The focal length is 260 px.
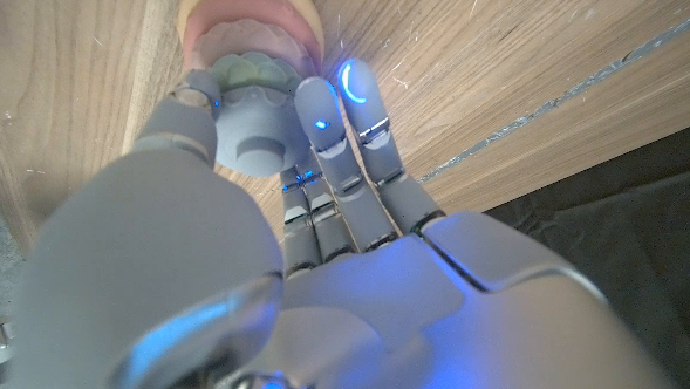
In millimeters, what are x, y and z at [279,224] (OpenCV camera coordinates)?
(-119, 49, 465)

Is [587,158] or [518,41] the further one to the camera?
[587,158]

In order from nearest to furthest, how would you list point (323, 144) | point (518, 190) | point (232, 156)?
point (323, 144)
point (232, 156)
point (518, 190)

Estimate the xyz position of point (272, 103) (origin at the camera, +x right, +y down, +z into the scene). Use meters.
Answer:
(-0.035, -0.040, 0.124)

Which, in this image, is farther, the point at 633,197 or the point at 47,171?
the point at 633,197

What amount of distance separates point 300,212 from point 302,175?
0.024 m

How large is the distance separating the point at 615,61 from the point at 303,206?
32.2 cm

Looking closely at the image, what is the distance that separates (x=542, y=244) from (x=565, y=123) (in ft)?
0.806

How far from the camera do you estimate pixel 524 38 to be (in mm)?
216

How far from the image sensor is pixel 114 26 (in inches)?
6.23

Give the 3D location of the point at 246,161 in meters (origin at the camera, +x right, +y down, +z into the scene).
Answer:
(-0.051, -0.016, 0.133)

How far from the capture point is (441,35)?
0.202 meters

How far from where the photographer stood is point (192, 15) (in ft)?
0.455

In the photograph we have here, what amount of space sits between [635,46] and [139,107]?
1.421 ft

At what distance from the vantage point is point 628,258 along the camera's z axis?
0.413 metres

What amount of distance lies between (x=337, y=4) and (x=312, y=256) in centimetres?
14.8

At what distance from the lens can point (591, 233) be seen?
44.8cm

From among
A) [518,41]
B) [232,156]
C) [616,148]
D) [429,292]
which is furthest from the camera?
[616,148]

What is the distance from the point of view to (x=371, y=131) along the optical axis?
0.107 metres

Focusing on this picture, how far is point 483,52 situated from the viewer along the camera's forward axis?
0.727 feet

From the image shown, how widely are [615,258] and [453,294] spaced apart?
535mm

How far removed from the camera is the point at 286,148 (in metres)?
0.140
